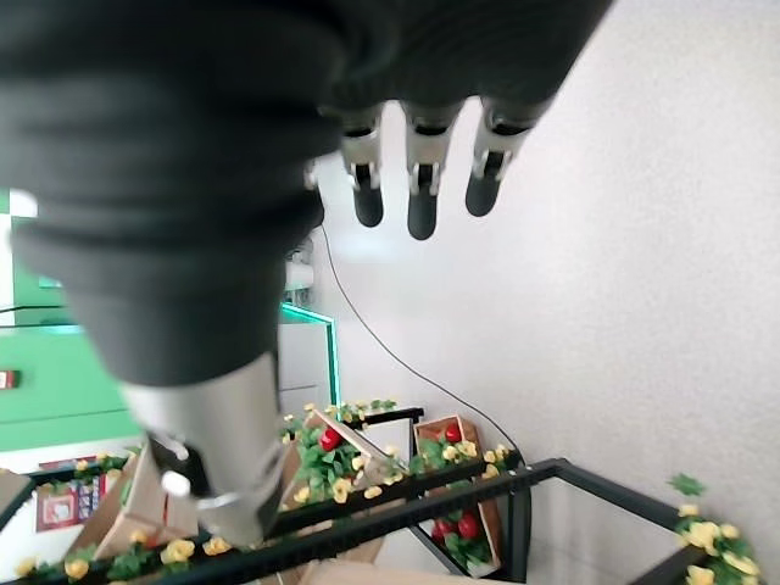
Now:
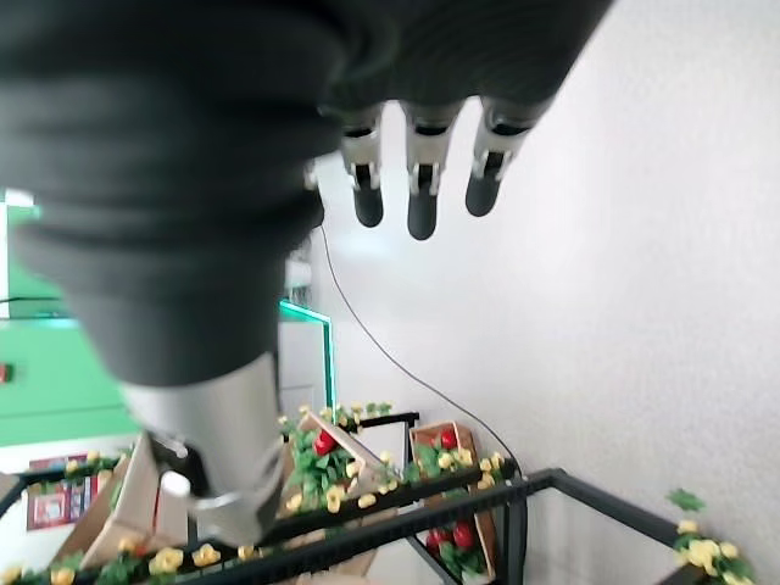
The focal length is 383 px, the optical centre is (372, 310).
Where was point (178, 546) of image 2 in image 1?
[189, 538]
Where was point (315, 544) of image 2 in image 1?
[323, 532]
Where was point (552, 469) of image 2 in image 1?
[556, 459]
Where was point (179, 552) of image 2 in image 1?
[190, 543]
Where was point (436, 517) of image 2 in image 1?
[441, 506]
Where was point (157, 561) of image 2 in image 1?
[169, 551]
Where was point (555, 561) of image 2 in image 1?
[559, 548]
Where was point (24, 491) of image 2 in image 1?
[34, 492]
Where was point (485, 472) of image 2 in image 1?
[489, 463]
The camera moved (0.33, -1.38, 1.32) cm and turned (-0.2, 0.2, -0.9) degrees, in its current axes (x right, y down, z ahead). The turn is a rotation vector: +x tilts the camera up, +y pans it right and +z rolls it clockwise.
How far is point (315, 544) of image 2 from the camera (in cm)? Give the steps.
In image 1: (323, 532)
Lens distortion: small
Without the rotation = (323, 532) rotated by (0.2, -0.2, 0.9) degrees = (318, 530)
Disparity in y = 530 − 544 = -14 px
Pixels from centre = 530 − 310 = 220 px
Depth = (focal length × move down − pixels from centre × move ahead) / disparity = (383 × (-1.38) − 220 × 1.32) / (-14) = (-528.54 − 290.4) / (-14) = -818.94 / (-14) = 58.5 cm
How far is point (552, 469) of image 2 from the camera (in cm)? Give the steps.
In image 1: (556, 459)
Lens distortion: small
Without the rotation = (556, 459) rotated by (0.2, -0.2, 0.9) degrees = (552, 460)
Disparity in y = 460 − 469 = -9 px, too small to triangulate
Depth ≈ 83.7 cm
